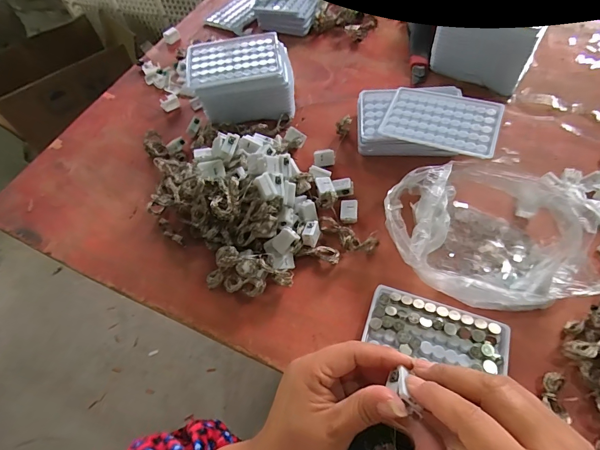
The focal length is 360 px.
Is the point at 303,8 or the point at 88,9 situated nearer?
the point at 303,8

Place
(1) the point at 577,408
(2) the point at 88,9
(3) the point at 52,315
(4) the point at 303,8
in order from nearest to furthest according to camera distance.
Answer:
(1) the point at 577,408, (4) the point at 303,8, (3) the point at 52,315, (2) the point at 88,9

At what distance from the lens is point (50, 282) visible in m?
0.982

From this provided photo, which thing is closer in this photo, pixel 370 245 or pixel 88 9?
pixel 370 245

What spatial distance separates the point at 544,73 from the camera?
1.765 ft

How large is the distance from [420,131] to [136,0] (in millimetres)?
1132

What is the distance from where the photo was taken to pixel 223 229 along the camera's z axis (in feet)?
1.241

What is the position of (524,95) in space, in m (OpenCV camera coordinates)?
(0.326, -0.188, 0.519)

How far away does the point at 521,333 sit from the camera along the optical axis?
1.156 feet

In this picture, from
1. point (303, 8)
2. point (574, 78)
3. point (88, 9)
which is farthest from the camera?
point (88, 9)

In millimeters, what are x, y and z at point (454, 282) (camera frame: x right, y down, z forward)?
(150, 56, 349)

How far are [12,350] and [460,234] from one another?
3.468 feet

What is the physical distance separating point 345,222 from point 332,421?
0.227 m

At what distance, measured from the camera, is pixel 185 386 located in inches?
33.18

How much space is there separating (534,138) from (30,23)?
2.011 m

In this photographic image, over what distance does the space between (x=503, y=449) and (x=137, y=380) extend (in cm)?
85.6

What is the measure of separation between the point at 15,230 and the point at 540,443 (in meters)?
0.564

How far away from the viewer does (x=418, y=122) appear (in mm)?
433

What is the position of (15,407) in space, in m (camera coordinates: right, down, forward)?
(-0.643, 0.413, 0.809)

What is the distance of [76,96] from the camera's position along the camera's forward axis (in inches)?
40.69

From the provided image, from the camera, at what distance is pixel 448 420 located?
0.656ft

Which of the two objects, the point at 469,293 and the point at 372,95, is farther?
the point at 372,95

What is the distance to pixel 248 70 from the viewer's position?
1.571ft
